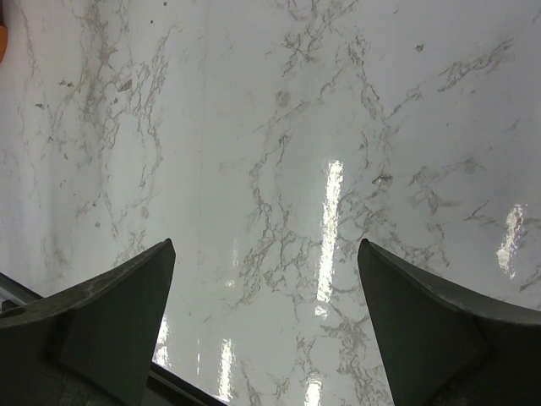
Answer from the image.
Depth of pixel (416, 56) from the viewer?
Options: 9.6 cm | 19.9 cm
19.9 cm
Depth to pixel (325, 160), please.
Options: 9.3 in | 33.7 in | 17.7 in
9.3 in
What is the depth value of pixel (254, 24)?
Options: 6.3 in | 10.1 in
10.1 in
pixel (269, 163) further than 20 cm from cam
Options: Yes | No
Yes
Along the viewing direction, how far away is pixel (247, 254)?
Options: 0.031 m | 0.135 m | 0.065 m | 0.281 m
0.281 m
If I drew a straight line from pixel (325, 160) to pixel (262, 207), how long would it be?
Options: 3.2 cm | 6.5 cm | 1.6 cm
6.5 cm
